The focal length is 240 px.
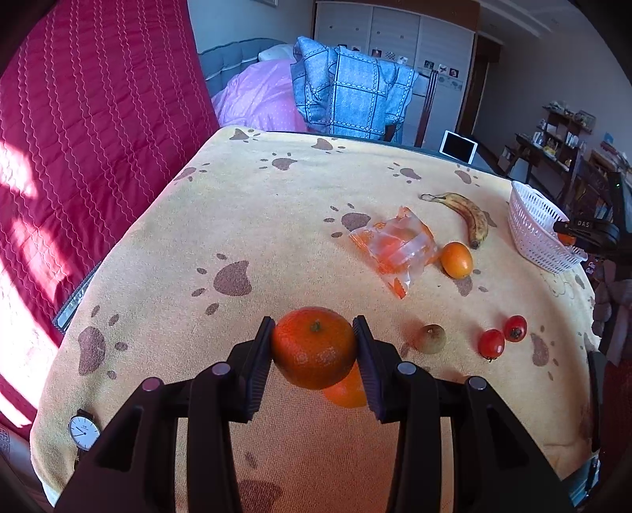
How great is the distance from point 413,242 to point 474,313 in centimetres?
10.7

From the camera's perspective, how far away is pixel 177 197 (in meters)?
0.282

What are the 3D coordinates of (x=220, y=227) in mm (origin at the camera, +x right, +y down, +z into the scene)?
(-109, -39, 267)

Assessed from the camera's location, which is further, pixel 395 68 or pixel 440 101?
pixel 440 101

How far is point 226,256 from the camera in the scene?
0.787 feet

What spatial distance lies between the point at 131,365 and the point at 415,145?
96.9 centimetres

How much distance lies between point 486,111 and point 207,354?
5317mm

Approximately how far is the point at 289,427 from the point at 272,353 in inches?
3.49

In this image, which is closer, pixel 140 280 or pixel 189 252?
pixel 140 280

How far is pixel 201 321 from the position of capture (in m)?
0.187

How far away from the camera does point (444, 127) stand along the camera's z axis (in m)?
2.923

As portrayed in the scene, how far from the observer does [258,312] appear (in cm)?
20.3

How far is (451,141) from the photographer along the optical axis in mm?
1251

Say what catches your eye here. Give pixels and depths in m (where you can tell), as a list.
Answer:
- basket (537, 233)
- brownish fruit (429, 338): 0.175 m
- banana (466, 215): 0.315 m
- small orange fruit (456, 261): 0.229 m
- wrapped packet (395, 247): 0.220 m

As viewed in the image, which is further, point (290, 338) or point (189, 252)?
point (189, 252)

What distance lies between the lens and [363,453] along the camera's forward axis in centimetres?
13.2

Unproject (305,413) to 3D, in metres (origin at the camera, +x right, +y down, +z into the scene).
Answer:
(-0.006, 0.111, 0.151)

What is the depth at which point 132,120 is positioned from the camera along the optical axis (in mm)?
537
